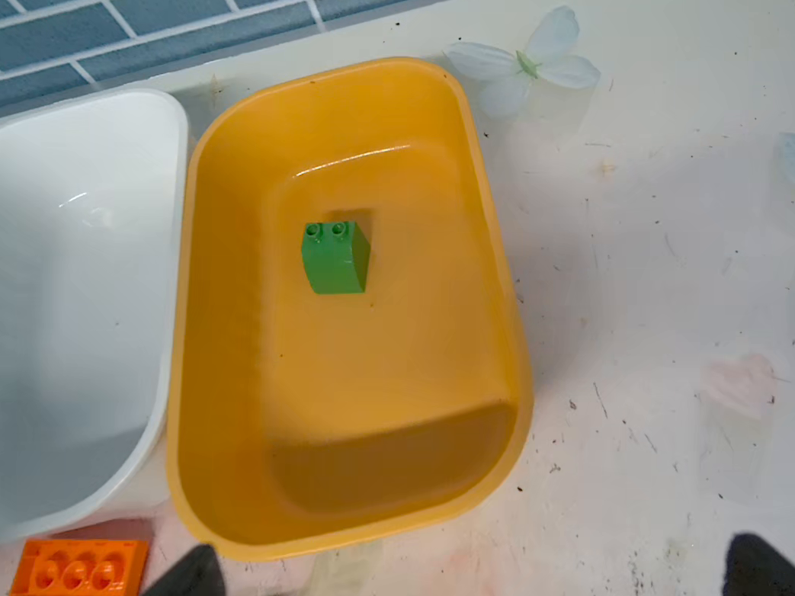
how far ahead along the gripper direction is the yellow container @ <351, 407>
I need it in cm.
16.7 cm
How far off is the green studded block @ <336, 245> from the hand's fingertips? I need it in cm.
23.0 cm
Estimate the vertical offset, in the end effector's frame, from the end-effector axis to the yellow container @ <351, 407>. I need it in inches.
4.3 in down
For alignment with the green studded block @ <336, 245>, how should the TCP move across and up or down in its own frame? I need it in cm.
7.4 cm left, 3.7 cm down
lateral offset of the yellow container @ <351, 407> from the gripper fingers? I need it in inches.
2.5 in left
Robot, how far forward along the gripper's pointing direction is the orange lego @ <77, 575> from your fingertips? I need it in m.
0.111 m
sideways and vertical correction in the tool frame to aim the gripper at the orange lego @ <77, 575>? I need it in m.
0.199 m left, 0.163 m down
